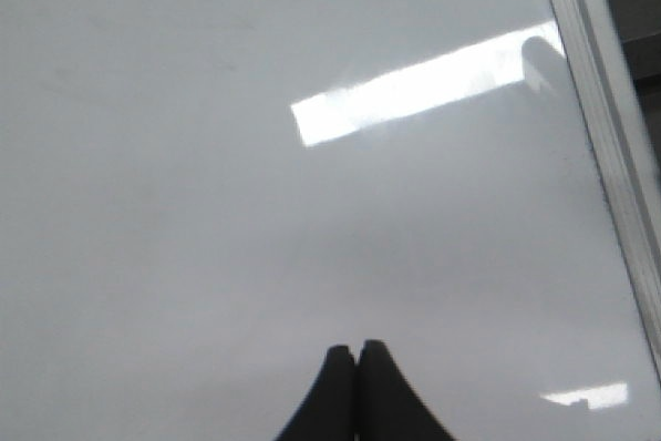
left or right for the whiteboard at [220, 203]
Left
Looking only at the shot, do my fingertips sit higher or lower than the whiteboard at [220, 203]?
Lower
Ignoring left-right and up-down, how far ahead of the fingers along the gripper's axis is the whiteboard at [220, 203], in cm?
Approximately 13.6 centimetres
